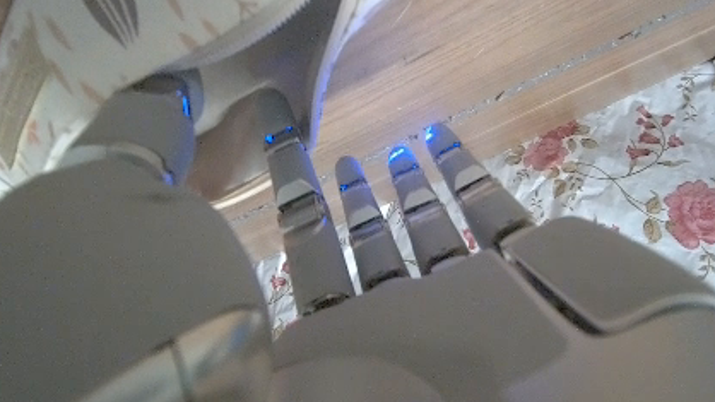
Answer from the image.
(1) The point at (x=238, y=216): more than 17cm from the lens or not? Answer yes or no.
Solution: yes
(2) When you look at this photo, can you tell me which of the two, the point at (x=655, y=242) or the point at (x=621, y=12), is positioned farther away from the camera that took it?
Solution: the point at (x=655, y=242)
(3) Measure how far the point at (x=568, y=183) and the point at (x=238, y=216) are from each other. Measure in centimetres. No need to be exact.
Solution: roughly 45cm
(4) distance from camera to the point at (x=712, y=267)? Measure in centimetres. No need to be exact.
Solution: roughly 46cm
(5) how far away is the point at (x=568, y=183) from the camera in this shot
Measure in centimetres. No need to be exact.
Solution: roughly 54cm
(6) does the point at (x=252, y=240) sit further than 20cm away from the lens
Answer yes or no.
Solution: yes
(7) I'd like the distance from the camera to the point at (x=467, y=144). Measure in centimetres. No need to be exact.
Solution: roughly 45cm
